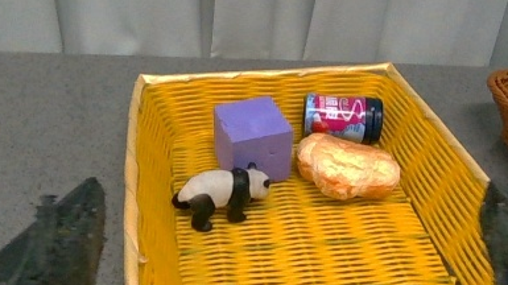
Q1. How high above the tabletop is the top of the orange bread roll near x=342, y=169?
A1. Its top is 57mm up.

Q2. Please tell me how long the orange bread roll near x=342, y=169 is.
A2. 92mm end to end.

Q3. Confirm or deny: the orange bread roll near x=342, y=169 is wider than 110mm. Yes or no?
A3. no

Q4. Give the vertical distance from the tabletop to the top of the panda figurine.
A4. It reaches 48mm.

